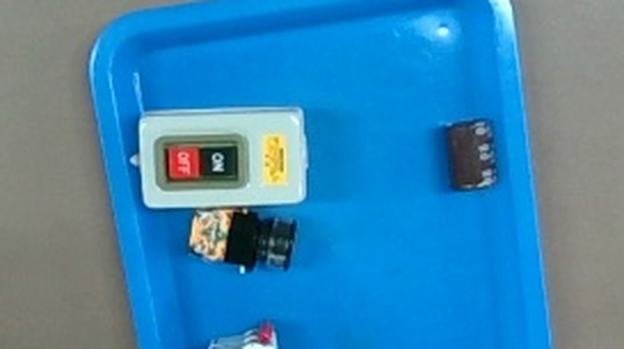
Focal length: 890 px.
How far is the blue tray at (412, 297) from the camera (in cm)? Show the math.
Real size: about 26.2 cm
Edge pixels: (125, 269), (532, 209)
Size in pixels = sqrt((532 - 125)^2 + (269 - 209)^2) = 411 px
Distance = focal length * real size / size in pixels = 890 * 26.2 / 411 = 56.7 cm
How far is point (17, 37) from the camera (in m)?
0.574
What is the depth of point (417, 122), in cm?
58.1
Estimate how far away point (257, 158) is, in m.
0.532
